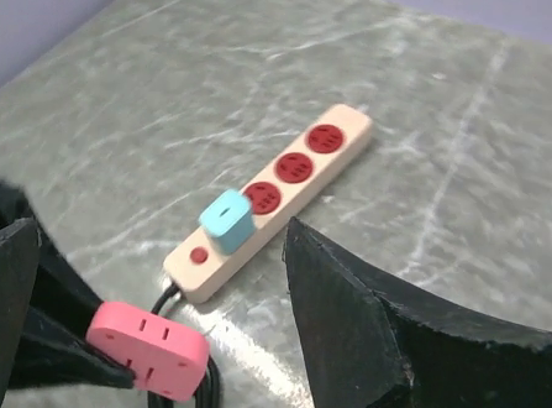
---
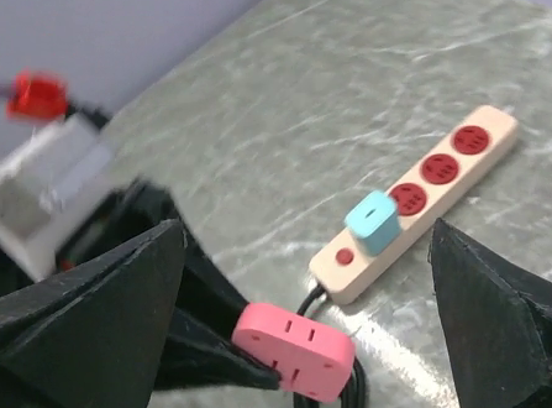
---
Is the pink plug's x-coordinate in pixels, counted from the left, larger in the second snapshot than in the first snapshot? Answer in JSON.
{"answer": "yes"}

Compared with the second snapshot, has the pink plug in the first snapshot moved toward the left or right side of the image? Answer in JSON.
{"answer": "left"}

